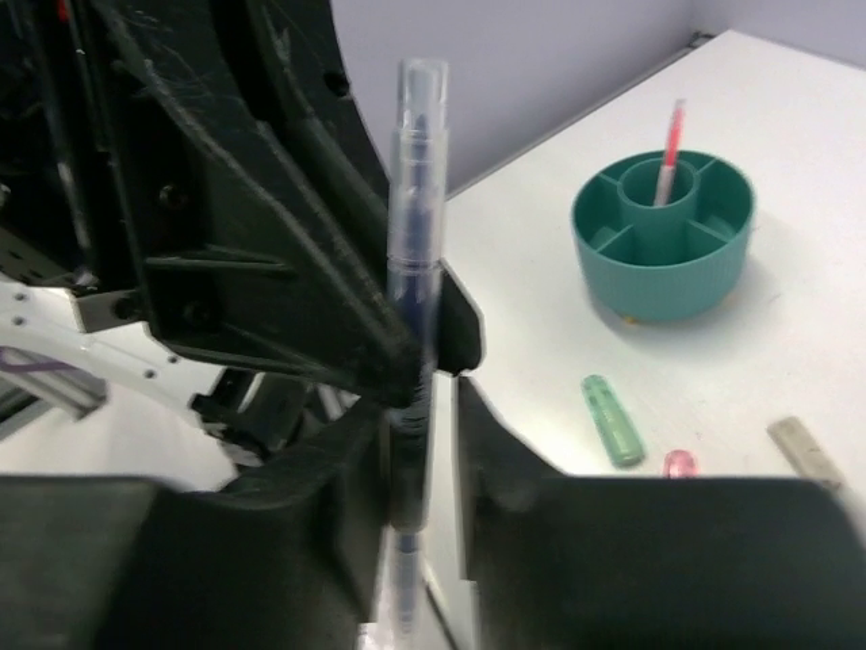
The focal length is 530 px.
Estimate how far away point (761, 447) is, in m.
0.40
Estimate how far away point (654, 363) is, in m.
0.47
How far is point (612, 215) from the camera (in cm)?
52.8
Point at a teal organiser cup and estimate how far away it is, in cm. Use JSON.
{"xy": [656, 243], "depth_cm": 45.4}
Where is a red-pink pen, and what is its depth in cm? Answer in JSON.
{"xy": [669, 163], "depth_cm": 44.5}
